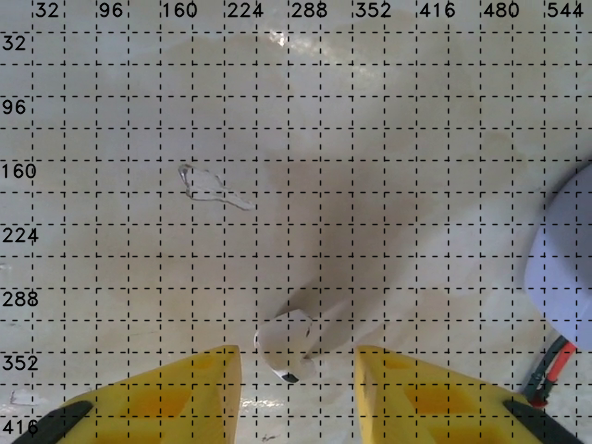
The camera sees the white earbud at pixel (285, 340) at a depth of 9.7 cm.
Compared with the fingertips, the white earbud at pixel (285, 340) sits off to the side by 0.4 cm left.
